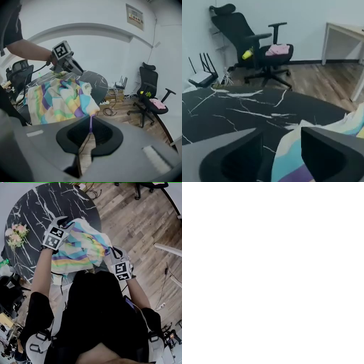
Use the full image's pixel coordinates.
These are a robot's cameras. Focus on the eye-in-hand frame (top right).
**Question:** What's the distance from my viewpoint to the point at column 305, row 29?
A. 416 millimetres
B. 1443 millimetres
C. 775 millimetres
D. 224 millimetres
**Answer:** B

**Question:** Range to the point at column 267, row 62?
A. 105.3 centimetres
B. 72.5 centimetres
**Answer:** A

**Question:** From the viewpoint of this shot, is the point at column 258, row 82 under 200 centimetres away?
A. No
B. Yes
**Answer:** B

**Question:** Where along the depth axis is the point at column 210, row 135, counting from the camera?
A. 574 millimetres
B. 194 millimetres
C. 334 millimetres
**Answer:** B

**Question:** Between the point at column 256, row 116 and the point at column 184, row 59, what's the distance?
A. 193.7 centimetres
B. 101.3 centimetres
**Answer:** B

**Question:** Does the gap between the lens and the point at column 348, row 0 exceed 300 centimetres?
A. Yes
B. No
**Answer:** B

